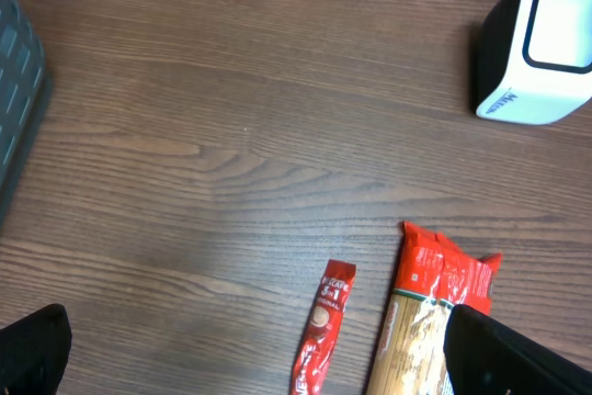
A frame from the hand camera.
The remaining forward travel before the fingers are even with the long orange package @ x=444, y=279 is 177 mm.
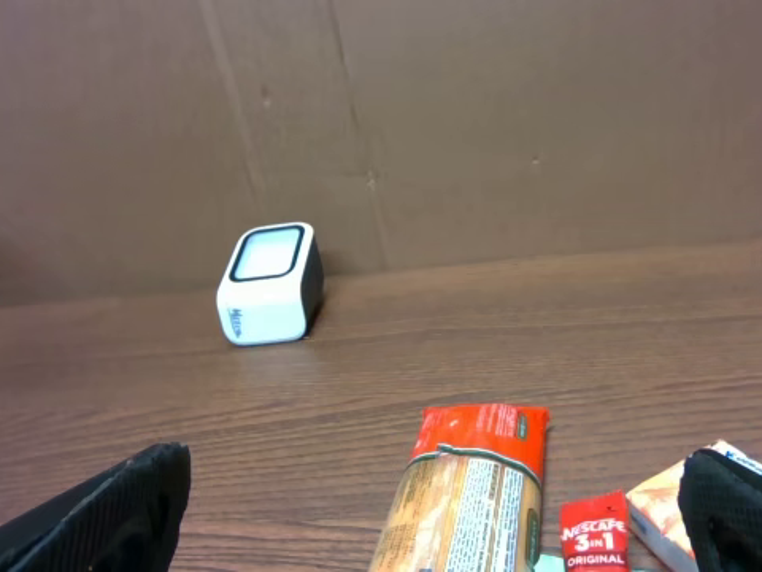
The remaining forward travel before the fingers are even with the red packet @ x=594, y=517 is 108 mm.
